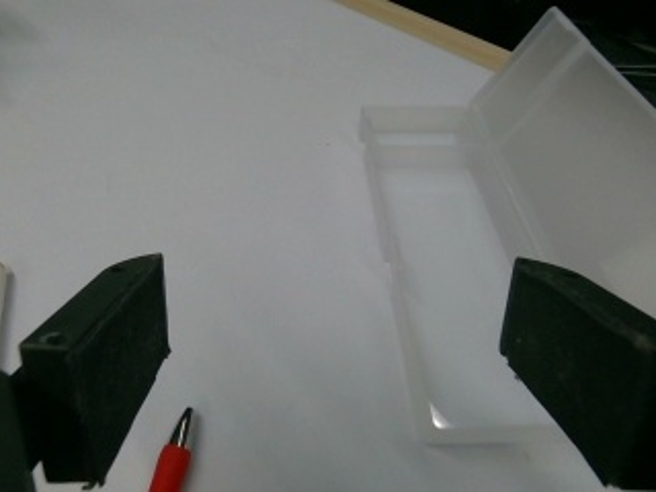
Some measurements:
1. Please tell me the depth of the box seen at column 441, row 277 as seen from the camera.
Looks like 9.3 inches.
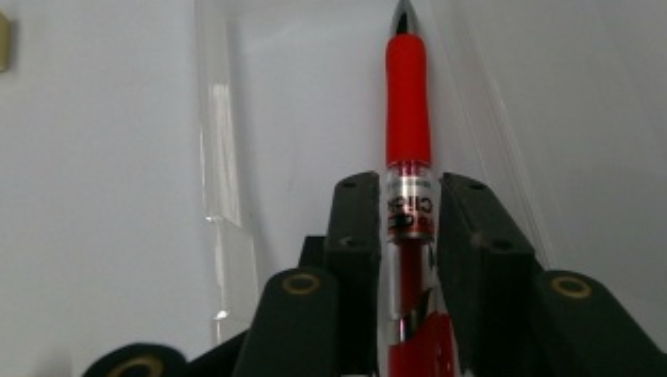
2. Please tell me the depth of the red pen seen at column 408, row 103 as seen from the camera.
Looks like 3.9 inches.
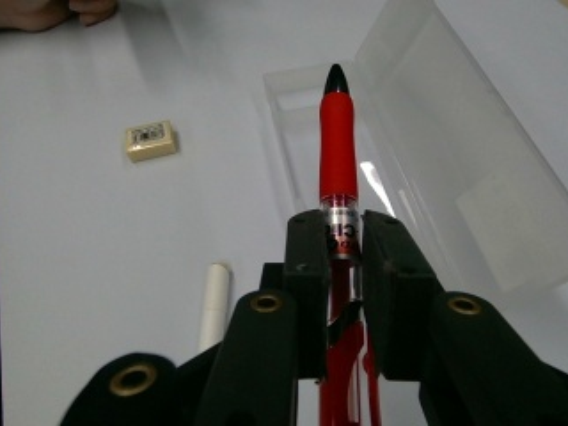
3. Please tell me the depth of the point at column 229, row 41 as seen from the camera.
Looks like 13.7 inches.
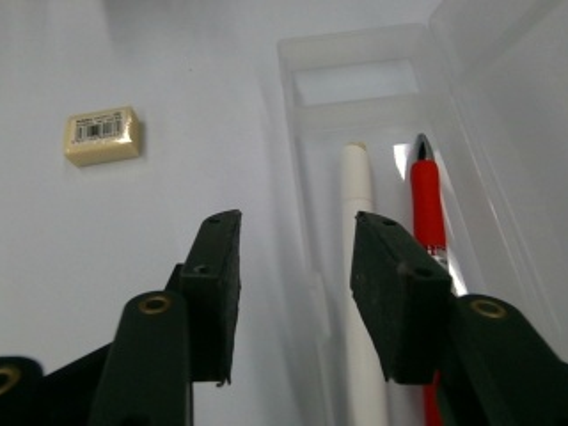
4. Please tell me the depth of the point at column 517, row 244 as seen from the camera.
Looks like 6.4 inches.
